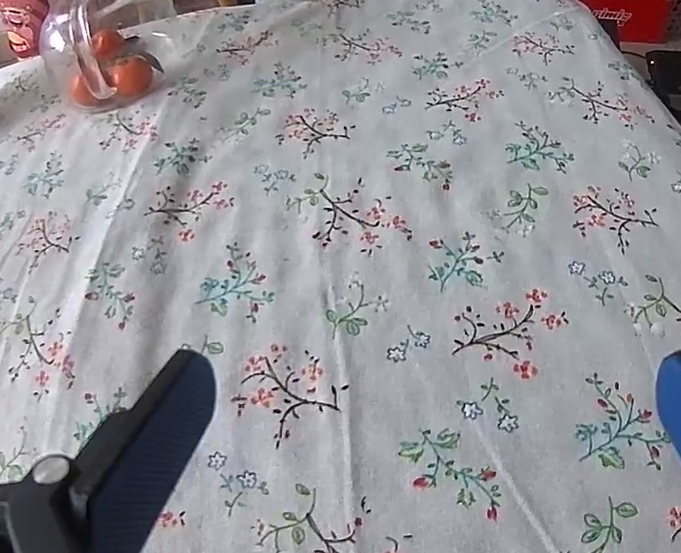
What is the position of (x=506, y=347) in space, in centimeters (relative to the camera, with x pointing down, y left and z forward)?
(3.7, -8.2, 25.4)

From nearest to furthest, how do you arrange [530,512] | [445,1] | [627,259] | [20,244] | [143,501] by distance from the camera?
[143,501], [530,512], [627,259], [20,244], [445,1]

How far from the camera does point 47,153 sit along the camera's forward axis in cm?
40.1

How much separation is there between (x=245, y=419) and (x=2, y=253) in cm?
23.8

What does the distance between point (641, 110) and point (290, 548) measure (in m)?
0.379

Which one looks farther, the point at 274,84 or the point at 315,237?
the point at 274,84

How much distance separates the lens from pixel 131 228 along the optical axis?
0.331 metres

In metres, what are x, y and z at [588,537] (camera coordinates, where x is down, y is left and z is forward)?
(0.117, -0.100, 0.190)

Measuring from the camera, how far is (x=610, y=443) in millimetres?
214

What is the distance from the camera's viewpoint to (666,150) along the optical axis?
31.7cm

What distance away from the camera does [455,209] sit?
314mm

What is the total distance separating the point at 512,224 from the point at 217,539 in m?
0.235

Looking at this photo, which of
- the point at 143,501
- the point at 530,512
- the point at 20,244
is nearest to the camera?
the point at 143,501

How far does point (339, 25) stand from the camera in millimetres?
459

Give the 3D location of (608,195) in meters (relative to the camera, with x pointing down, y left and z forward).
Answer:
(-0.049, -0.169, 0.301)

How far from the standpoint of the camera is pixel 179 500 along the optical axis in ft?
0.752

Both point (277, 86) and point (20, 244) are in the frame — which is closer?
point (20, 244)

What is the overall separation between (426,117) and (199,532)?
0.306 m

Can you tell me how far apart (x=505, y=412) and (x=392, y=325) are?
7.3cm

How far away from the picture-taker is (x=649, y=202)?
29.3cm

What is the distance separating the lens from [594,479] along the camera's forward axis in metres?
0.206

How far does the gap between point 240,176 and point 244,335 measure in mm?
125

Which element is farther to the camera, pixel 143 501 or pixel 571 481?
pixel 571 481
